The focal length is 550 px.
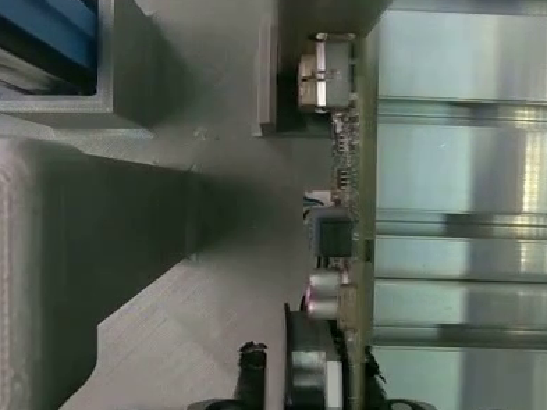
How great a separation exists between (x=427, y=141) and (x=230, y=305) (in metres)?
0.090

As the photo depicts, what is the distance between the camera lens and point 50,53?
0.418ft

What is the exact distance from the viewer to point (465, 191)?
19.3 centimetres

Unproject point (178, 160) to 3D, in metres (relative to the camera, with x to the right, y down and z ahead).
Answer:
(-0.032, -0.015, 0.189)

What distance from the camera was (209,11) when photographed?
0.189 meters

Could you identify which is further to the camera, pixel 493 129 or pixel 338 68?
pixel 493 129

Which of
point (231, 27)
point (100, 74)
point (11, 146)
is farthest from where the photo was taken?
point (231, 27)

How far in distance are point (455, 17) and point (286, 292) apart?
113 mm

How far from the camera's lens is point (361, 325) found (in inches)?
4.63

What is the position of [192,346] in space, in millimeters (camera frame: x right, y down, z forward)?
(-28, 49, 191)

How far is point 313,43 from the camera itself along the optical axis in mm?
110

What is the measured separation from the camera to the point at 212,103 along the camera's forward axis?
188 millimetres

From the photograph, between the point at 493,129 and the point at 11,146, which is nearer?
the point at 11,146

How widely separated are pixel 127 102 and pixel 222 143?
1.52 inches

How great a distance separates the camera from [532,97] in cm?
19.1

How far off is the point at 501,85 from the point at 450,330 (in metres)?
0.089

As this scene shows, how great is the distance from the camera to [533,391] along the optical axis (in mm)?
194

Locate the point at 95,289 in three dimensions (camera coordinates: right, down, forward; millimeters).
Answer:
(-22, 11, 69)

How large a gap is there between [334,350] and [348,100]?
54mm

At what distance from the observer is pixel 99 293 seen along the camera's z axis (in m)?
0.071

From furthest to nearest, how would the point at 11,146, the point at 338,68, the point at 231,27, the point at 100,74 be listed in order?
the point at 231,27, the point at 100,74, the point at 338,68, the point at 11,146

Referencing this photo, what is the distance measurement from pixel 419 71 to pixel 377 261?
69 millimetres

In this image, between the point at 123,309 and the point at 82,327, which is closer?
the point at 82,327
